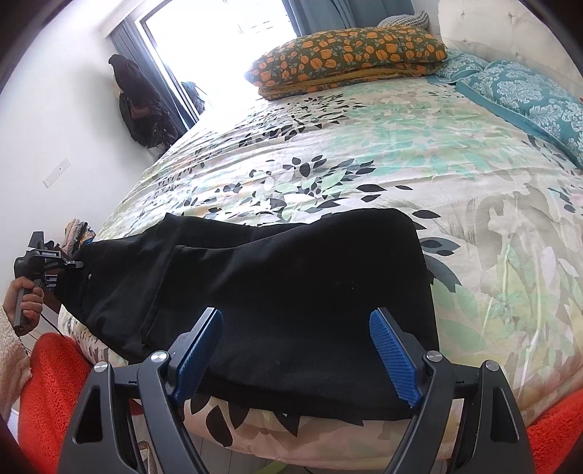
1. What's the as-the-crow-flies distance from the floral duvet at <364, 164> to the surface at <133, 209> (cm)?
71.8 cm
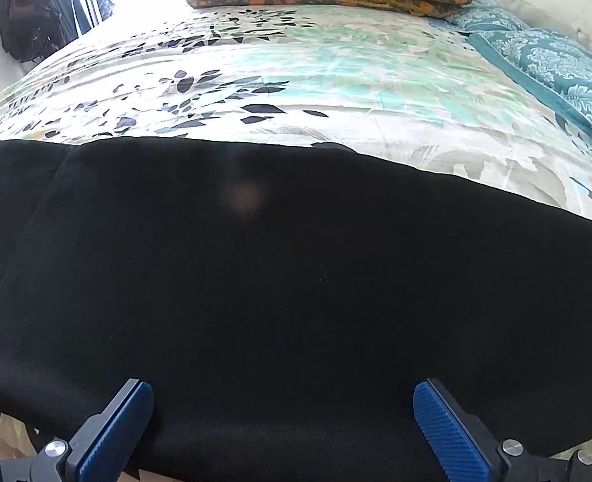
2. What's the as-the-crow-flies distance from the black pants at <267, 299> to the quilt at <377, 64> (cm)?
38.1 cm
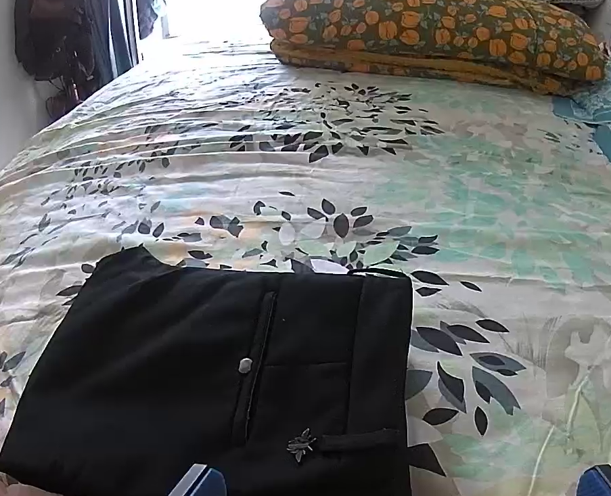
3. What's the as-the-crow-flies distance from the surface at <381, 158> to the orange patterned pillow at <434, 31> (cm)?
55.5 cm
